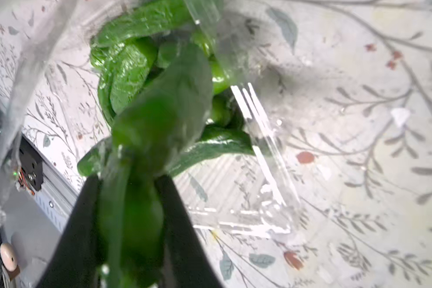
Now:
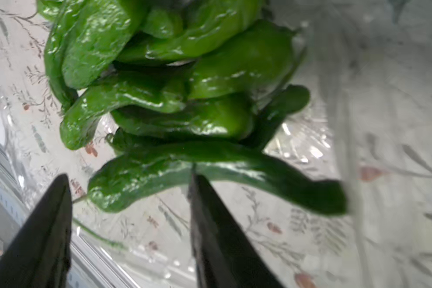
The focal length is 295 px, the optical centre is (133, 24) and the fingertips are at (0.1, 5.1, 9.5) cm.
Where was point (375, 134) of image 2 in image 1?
[303, 128]
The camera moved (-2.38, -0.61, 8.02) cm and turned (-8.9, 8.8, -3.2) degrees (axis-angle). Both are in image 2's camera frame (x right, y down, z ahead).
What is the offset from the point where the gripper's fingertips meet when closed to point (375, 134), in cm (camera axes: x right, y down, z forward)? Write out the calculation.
Match in image 1: (303, 128)
Lens distortion: small
Corrected for the turn = (303, 128) rotated by (8.9, -8.8, 3.2) degrees = (238, 81)
Parallax in x = 238 - 375 = -137 px
Pixels from centre = 238 - 133 = 105 px
Depth = (focal length * move right - pixels from centre * move ahead) / parallax = (295 * (-2.38) - 105 * 8.02) / (-137) = (-702.1 - 842.1) / (-137) = -1544.2 / (-137) = 11.3 cm
Right of the camera ~ 9.4 cm
Down from the camera ~ 3.9 cm
From the fingertips = (right, down, depth) - fingertips = (9.4, 3.9, 11.3) - (0.1, 5.1, 9.5) = (9.3, -1.2, 1.8) cm
Between the fingers? no
